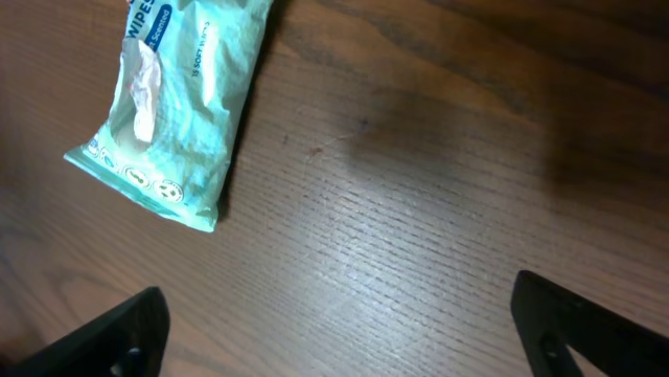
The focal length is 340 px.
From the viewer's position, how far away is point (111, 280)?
9.41 inches

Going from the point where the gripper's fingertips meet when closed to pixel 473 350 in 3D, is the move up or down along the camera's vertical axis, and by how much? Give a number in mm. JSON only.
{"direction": "down", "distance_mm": 35}

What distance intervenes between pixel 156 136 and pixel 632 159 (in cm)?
17.2

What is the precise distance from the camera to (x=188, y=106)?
0.14 meters

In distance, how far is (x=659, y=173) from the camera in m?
0.11

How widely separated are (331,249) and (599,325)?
0.11 meters

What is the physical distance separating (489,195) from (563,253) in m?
0.03

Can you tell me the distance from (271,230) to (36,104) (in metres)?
0.19

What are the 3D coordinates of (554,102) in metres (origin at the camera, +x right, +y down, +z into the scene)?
(0.075, -0.028, 0.113)

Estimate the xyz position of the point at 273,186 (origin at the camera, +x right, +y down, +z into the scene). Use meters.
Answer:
(-0.028, 0.000, 0.165)

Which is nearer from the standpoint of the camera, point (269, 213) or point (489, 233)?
point (489, 233)

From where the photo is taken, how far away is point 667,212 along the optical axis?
0.11m

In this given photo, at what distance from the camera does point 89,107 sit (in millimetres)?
205

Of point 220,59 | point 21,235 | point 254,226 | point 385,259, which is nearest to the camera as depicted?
point 220,59

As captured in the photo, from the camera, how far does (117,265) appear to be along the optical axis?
23.2cm

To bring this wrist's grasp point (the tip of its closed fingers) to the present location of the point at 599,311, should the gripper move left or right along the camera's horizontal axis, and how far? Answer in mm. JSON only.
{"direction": "right", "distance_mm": 56}

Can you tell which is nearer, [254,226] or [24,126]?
[254,226]

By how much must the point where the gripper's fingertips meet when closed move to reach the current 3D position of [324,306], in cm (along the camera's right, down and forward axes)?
(-0.3, 2.5, 7.5)

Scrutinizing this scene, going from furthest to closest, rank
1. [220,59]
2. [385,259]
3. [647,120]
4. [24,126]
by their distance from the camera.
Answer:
1. [24,126]
2. [385,259]
3. [220,59]
4. [647,120]

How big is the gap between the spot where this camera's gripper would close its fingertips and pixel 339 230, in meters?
0.06

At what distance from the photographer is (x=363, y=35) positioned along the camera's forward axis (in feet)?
0.43

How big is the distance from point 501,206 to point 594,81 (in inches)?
1.96

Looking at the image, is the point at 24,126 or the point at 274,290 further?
the point at 24,126

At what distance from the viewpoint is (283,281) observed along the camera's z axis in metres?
0.18

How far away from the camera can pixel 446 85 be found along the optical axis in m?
0.12

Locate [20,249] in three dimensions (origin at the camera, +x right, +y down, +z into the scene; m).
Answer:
(-0.260, 0.052, 0.281)

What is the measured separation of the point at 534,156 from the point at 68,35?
251 millimetres
